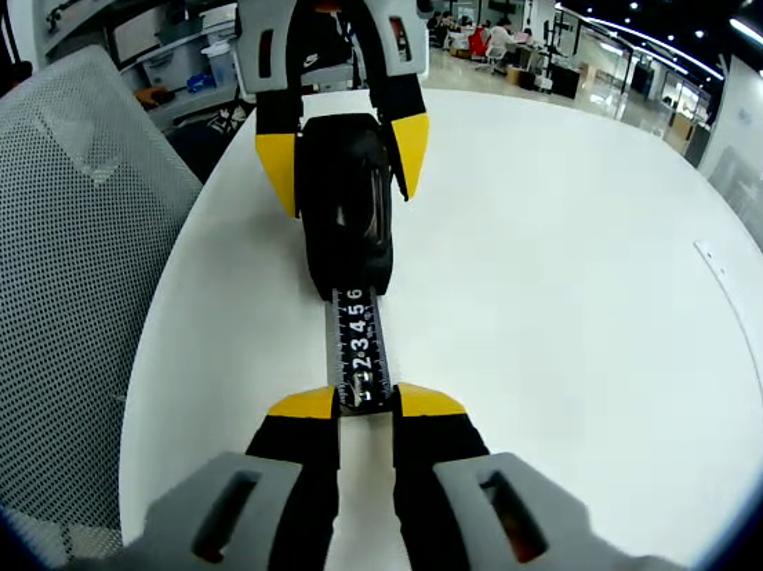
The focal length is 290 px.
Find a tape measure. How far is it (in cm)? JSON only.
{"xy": [362, 381], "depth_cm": 11.9}
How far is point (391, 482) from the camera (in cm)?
9.6
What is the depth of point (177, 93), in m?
0.942
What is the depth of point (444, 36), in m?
4.426
